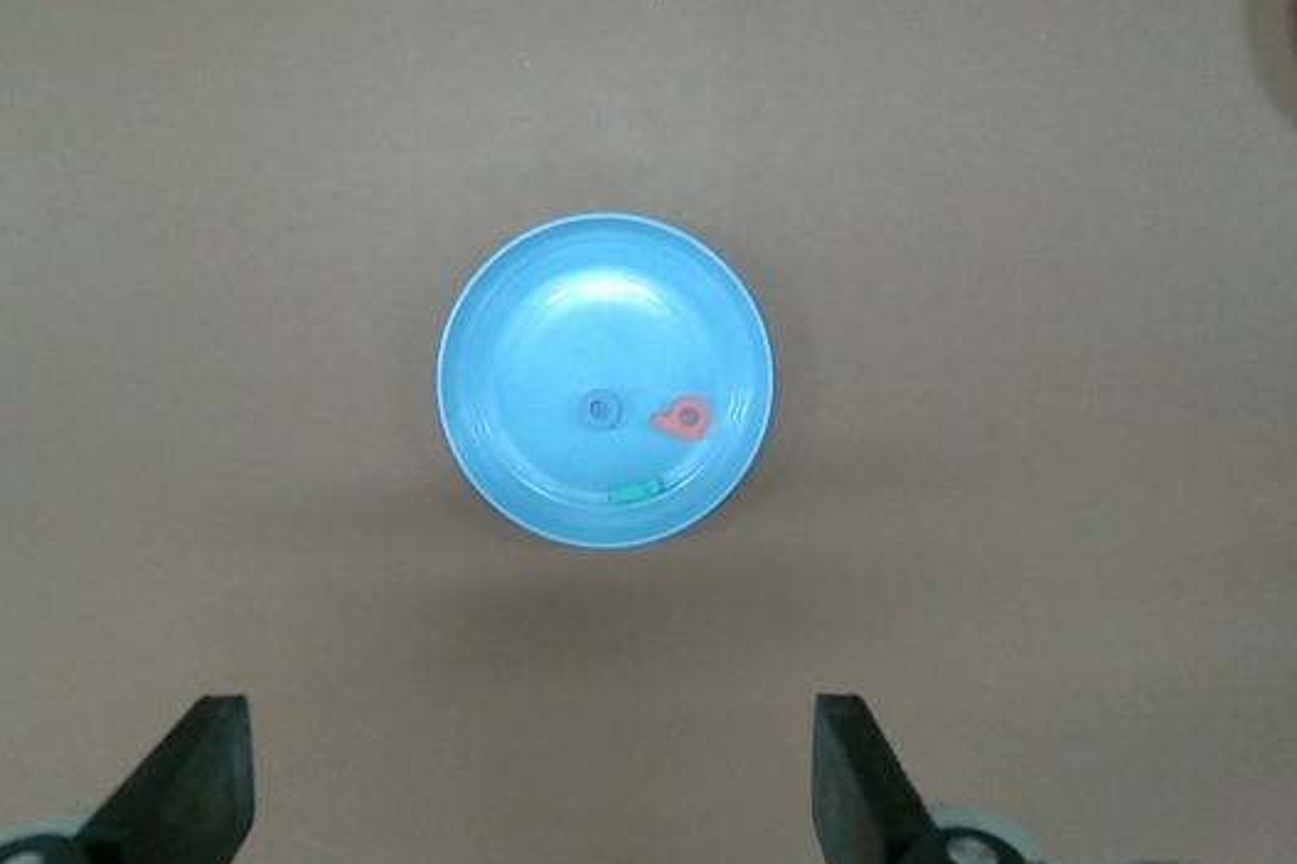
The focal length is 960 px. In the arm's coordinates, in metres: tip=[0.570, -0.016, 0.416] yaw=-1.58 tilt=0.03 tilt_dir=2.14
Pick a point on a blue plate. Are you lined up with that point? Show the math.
Blue plate: pixel (606, 363)
Spot straight below the gripper: (598, 385)
Offset right in the picture ≈ 0.005 m
Offset up in the picture ≈ 0.014 m
Picture right, in the arm's axes = (cos(yaw), sin(yaw)) = (cos(-1.58), sin(-1.58)) = (-0.009, -1.000)
Picture up, in the arm's axes = (-sin(yaw), cos(yaw)) = (1.000, -0.009)
Move = offset right × picture right + offset up × picture up = 0.005 × (-0.009, -1.000) + 0.014 × (1.000, -0.009) = (0.014, -0.005) m
Target = tip + move = (0.570, -0.016) + (0.014, -0.005) = (0.584, -0.021) m
Length of the move = √(0.014² + (-0.005)²) = 0.015 m
Lined up (within 0.02 m)? 0.015 < 0.02, so yes
